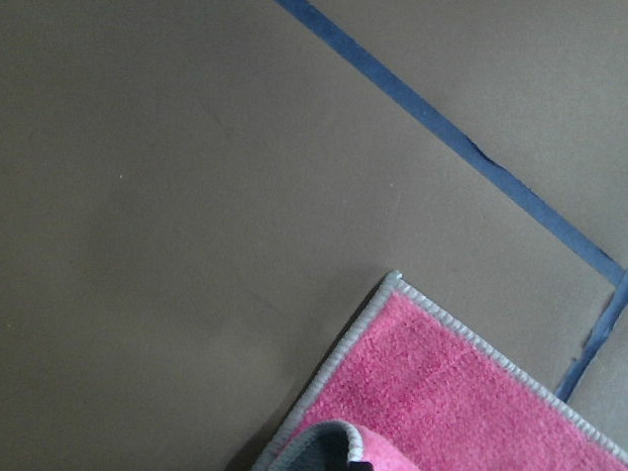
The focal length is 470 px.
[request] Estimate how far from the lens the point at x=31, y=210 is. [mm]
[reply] Around 193 millimeters
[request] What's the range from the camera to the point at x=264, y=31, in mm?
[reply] Around 213 millimeters
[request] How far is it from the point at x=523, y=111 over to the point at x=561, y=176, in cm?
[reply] Around 3.8 centimeters
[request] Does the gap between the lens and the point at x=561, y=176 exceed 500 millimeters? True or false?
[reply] False
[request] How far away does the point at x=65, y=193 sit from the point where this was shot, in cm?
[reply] Around 19.5 centimeters
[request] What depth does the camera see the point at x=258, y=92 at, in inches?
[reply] Around 8.3 inches
